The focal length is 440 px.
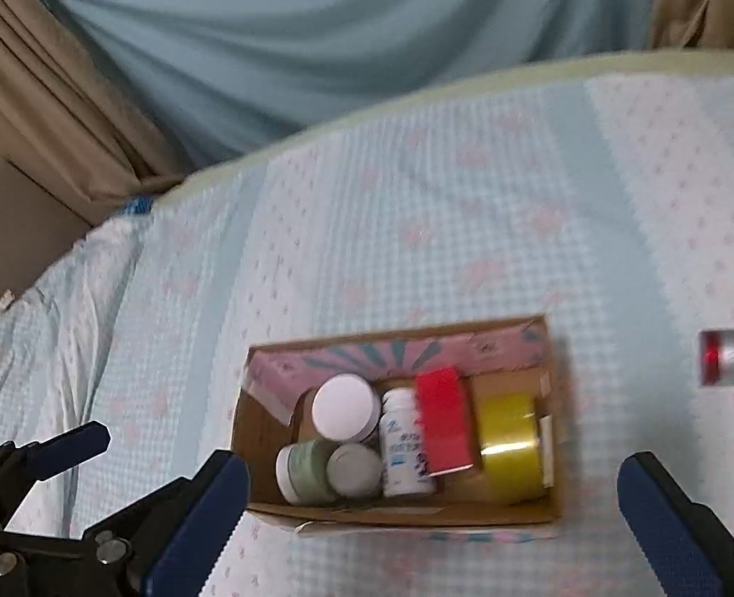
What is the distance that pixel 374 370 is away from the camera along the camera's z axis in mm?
451

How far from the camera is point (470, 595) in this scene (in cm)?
32.1

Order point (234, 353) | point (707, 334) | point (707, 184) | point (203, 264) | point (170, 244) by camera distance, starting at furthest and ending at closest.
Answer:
point (170, 244), point (203, 264), point (234, 353), point (707, 184), point (707, 334)

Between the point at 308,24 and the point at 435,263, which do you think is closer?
the point at 435,263

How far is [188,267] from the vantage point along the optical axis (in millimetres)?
797

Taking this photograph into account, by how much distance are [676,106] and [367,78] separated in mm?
689

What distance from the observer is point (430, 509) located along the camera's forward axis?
34.6 centimetres

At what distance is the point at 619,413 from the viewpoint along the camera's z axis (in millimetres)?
347

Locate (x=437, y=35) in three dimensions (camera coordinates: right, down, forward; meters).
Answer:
(0.134, -0.581, 0.841)

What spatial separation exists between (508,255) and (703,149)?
31.1 centimetres

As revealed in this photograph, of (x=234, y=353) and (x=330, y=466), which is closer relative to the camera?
(x=330, y=466)

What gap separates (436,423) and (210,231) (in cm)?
61.9

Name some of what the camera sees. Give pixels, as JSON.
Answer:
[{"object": "open cardboard box", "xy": [257, 480]}]

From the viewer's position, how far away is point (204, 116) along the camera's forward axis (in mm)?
1085

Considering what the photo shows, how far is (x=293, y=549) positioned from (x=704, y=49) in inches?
38.93

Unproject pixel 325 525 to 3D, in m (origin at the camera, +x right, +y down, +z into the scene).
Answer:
(-0.041, 0.192, 0.342)

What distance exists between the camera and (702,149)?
16.83 inches

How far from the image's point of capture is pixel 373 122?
0.74 m
